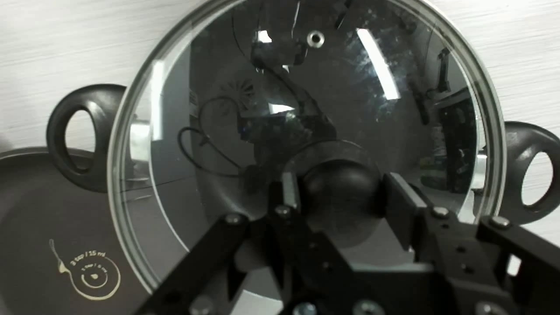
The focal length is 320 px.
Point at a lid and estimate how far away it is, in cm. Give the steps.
Location: (292, 84)
Opposite edges: (109, 160), (488, 79)
Size in the image = sqrt((488 - 109)^2 + (160 - 79)^2) = 388 px
Actual size: about 25.1 cm
Depth = focal length * actual size / size in the image = 320 * 25.1 / 388 = 20.7 cm
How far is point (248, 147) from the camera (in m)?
0.206
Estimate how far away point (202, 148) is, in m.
0.206
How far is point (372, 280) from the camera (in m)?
0.093
